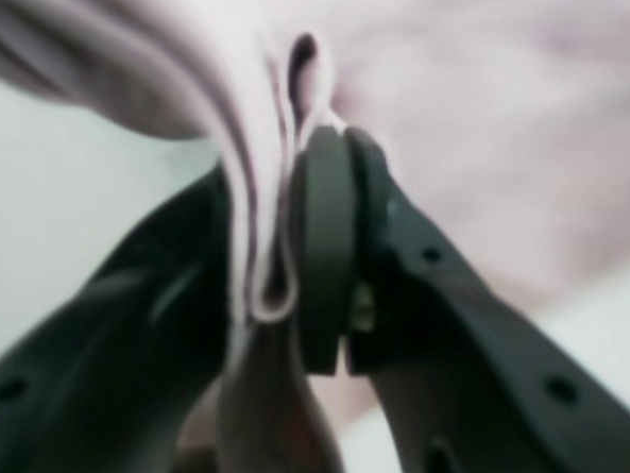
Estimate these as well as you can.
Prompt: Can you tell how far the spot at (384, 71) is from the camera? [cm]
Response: roughly 17.4 centimetres

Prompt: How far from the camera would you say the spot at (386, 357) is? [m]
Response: roughly 0.095 metres

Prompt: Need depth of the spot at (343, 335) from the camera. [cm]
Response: roughly 9.6 centimetres

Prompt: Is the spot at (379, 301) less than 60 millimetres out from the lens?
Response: no

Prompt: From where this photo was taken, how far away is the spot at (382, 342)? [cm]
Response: roughly 9.5 centimetres

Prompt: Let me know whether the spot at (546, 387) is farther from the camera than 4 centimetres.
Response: yes

